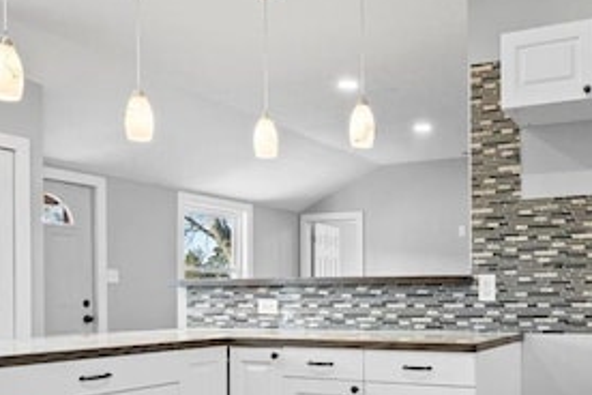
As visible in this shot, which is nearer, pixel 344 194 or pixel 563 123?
pixel 563 123

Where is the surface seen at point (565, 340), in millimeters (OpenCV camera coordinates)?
(1158, 613, 2735)

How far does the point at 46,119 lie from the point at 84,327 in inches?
69.2

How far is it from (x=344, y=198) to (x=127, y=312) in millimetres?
3001

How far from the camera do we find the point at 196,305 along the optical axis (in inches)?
151

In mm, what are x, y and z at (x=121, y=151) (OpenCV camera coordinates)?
(-1388, -349, 6057)

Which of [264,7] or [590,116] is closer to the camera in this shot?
[590,116]

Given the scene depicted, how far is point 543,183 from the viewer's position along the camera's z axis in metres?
2.88

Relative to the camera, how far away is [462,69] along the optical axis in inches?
191

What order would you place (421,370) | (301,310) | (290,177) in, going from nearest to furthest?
(421,370) < (301,310) < (290,177)

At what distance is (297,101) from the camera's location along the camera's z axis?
590 cm

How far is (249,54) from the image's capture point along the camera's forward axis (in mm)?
4838

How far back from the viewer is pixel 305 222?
8.59 metres

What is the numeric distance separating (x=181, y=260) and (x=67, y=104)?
2.11 metres

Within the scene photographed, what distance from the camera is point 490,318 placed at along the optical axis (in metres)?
2.95

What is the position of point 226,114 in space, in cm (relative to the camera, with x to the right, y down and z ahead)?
(-56, -69, 619)

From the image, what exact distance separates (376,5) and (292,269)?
500cm

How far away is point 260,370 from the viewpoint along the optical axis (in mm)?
2874

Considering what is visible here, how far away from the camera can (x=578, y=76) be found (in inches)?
101

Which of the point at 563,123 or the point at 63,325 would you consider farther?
the point at 63,325

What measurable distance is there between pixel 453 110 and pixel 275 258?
3.19 meters

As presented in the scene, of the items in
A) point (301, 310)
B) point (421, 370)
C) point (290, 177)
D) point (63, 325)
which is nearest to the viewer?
point (421, 370)

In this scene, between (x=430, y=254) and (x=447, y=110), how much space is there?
2.21 m
